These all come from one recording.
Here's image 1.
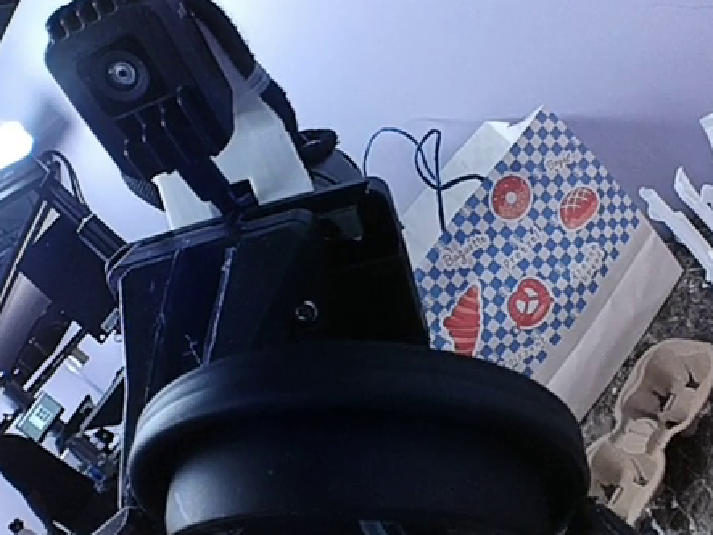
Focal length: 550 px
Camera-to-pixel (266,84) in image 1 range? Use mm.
159
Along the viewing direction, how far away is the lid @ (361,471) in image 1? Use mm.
69
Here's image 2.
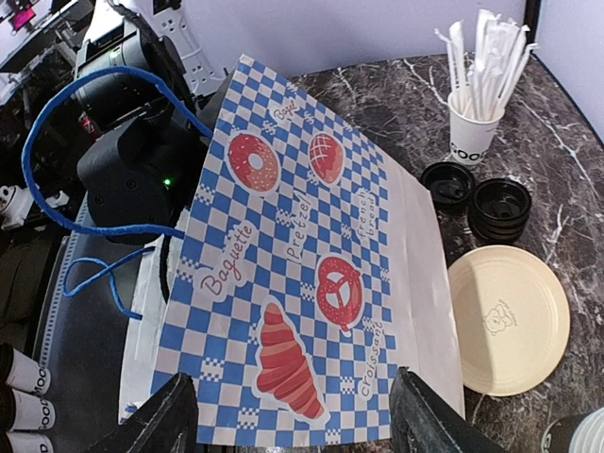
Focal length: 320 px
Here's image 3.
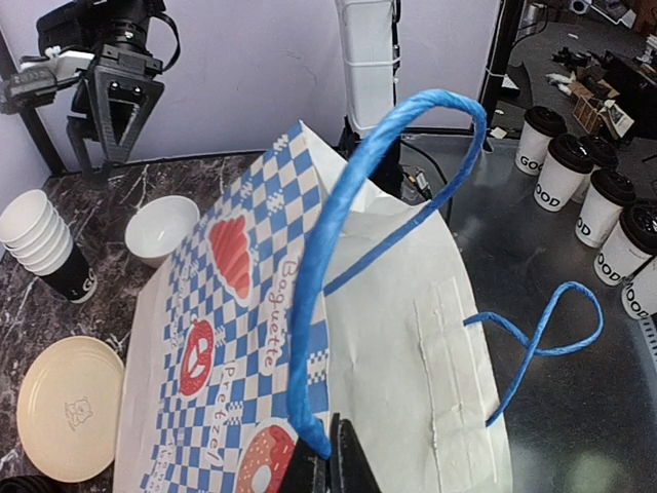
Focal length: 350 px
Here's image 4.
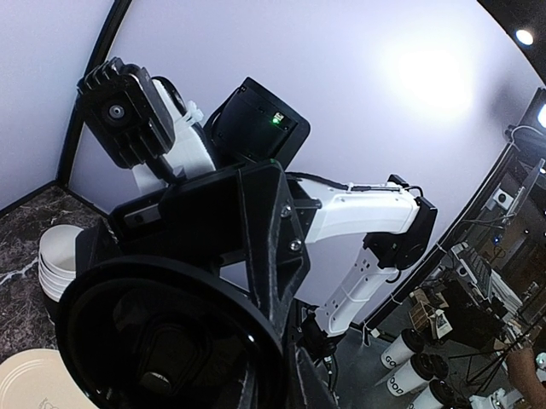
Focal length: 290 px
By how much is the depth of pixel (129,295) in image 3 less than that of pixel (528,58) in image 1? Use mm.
173
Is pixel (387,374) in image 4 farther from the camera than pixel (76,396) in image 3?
Yes
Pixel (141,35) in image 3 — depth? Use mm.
272
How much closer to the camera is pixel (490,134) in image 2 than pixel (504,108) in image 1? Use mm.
260
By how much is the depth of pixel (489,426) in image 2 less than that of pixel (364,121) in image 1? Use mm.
411
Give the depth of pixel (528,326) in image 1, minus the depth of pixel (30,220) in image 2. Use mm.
-212
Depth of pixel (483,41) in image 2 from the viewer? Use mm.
349
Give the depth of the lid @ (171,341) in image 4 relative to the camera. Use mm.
98
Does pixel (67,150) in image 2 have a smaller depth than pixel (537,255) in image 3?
No
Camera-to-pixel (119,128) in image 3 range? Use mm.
254
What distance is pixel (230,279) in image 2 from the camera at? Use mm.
160
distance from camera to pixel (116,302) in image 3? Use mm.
458
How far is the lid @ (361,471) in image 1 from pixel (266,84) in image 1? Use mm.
124
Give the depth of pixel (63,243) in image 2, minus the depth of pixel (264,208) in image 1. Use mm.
502
